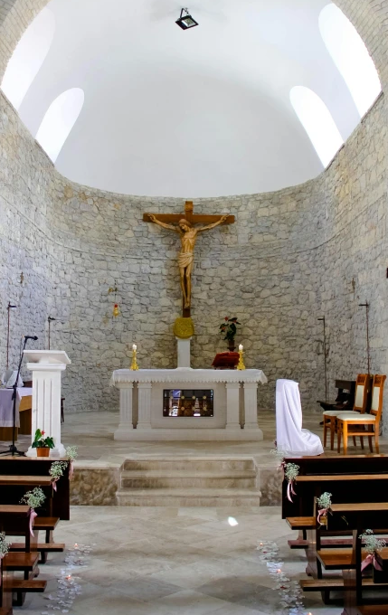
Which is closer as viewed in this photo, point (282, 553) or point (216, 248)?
point (282, 553)

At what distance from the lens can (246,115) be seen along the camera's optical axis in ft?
41.6

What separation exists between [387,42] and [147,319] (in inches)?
310

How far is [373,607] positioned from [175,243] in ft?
35.8

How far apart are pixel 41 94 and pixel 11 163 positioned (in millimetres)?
1635

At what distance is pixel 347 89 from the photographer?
31.7ft

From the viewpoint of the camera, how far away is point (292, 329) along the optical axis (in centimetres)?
1270

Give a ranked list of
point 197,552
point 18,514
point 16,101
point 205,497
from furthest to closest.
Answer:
point 16,101 > point 205,497 > point 197,552 > point 18,514

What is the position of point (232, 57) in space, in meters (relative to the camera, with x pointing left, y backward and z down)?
(-0.74, -11.22, -4.73)

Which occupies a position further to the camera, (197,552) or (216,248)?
(216,248)

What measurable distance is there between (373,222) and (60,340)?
6.49 metres

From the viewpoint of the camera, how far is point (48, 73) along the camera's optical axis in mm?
10000

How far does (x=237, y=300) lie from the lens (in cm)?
1337

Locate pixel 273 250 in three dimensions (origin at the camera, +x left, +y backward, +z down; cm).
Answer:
(-174, -1312, -126)

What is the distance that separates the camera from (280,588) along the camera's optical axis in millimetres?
4040

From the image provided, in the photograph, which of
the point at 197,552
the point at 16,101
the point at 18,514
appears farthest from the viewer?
the point at 16,101

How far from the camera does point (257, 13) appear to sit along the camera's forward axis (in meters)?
9.74

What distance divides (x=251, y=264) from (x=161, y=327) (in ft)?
8.08

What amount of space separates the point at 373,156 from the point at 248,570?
21.4 ft

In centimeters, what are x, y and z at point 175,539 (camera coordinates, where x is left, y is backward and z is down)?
(16, -512, 197)

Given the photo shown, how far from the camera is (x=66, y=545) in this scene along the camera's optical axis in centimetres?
495

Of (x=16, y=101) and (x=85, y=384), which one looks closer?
(x=16, y=101)

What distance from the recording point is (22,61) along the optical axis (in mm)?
9311
